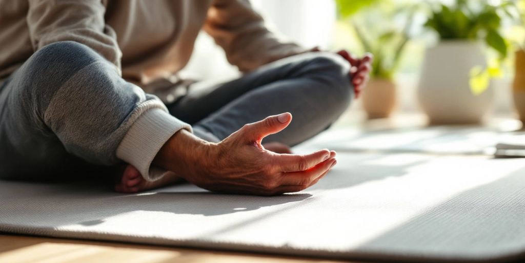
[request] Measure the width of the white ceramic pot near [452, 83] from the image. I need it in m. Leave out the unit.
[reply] 0.21
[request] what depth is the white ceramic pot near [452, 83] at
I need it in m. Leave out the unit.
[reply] 2.52
